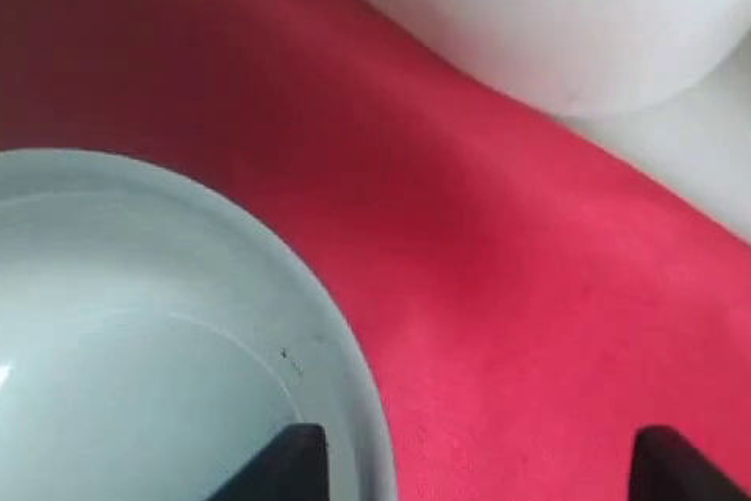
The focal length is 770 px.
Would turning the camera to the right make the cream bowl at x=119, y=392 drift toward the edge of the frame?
yes
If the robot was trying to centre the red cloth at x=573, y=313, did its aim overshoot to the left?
yes
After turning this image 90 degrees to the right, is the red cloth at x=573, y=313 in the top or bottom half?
bottom
